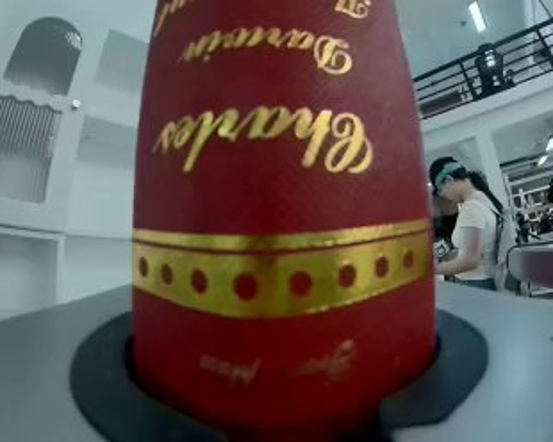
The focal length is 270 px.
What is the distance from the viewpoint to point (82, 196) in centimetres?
79.8

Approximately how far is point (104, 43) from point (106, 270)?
2.440 ft

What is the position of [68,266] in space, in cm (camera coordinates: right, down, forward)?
(-65.7, 18.5, 76.7)

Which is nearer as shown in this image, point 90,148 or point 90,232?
point 90,232

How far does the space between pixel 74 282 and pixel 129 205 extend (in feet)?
1.055

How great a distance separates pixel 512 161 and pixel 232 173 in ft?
16.621

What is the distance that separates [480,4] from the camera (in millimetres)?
2996

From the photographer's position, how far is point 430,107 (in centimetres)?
420.7

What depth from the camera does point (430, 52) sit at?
13.293ft

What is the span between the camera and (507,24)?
295.6 cm

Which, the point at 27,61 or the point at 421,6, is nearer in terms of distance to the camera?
the point at 27,61

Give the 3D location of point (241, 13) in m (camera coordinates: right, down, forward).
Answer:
(-0.008, -0.048, 0.049)

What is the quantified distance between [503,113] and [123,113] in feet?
14.973

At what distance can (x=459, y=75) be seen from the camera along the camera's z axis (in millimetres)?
3739

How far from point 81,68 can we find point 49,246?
1.615 ft

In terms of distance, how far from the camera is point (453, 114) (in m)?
3.583

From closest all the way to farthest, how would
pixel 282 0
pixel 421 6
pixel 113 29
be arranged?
pixel 282 0 → pixel 113 29 → pixel 421 6

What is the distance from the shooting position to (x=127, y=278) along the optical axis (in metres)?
0.904

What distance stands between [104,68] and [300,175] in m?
1.108

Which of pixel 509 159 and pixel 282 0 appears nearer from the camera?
pixel 282 0

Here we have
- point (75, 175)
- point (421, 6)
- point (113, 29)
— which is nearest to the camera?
point (113, 29)

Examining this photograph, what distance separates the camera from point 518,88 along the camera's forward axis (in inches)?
107.77

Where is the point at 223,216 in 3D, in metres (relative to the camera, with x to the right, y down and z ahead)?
(-0.011, -0.001, 0.055)
